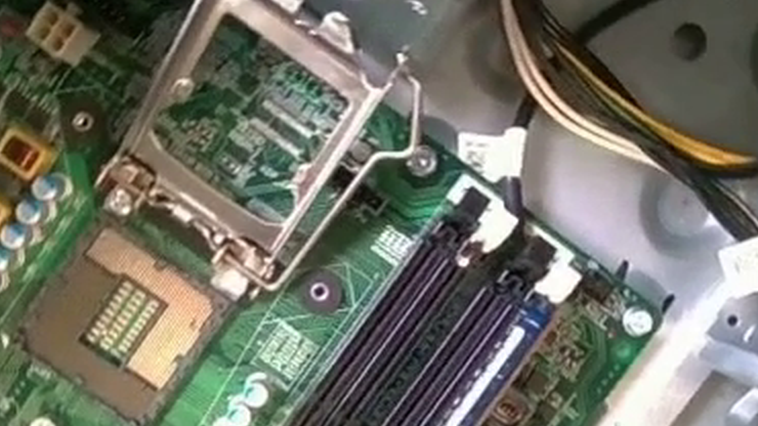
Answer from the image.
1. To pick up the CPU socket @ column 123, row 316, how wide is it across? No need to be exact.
4 cm
